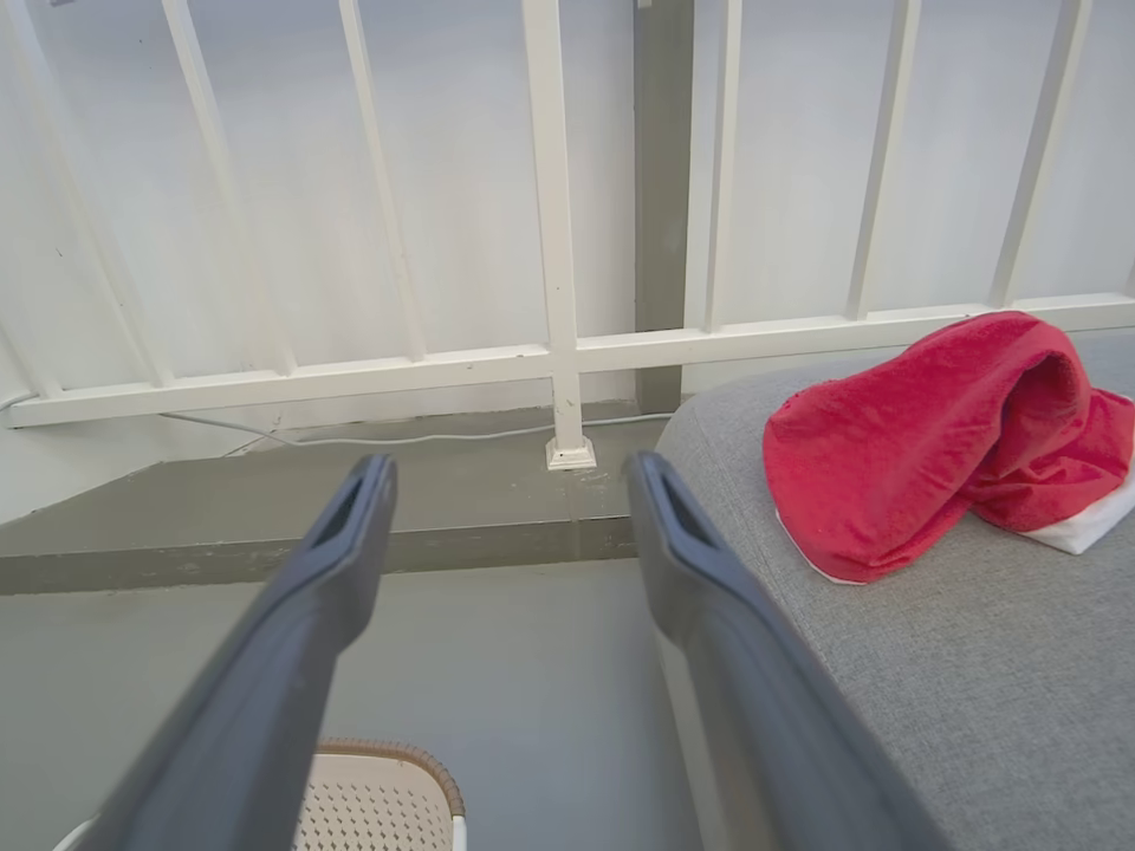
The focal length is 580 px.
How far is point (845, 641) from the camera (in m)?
0.272
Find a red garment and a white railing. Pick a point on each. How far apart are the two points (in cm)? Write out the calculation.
Red garment: at (975, 427), depth ≈ 25.6 cm
White railing: at (570, 356), depth ≈ 79.4 cm
Gap across the image ≈ 14.2 cm
Depth gap = 79.4 - 25.6 = 53.8 cm
Distance = √(gap across the image² + depth gap²) = √(14.2² + 53.8²) = 55.6 cm
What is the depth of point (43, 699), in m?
0.700
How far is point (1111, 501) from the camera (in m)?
0.274
